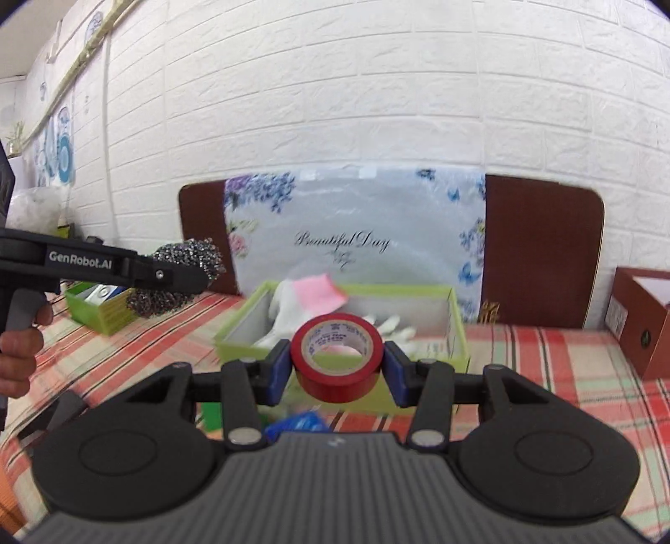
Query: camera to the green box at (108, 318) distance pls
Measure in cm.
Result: 48.3 cm
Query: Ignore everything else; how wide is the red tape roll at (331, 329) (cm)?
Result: 3.7 cm
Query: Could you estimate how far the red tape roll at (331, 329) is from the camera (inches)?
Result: 5.4 in
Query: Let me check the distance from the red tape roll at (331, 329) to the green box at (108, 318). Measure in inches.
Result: 22.2 in
